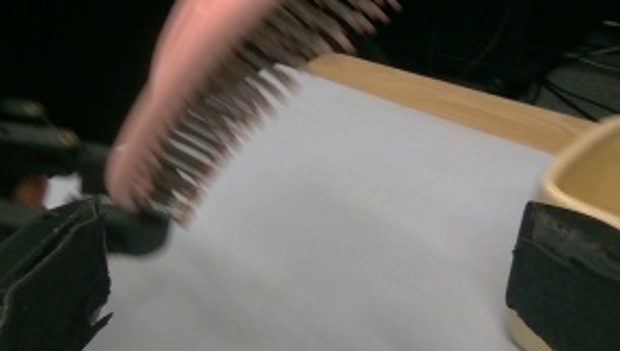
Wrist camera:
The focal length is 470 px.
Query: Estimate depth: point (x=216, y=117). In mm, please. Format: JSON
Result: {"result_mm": 141}
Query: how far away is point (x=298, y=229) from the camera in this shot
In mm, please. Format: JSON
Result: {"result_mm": 363}
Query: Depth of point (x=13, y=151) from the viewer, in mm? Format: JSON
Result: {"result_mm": 179}
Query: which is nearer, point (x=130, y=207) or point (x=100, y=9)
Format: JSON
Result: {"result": "point (x=130, y=207)"}
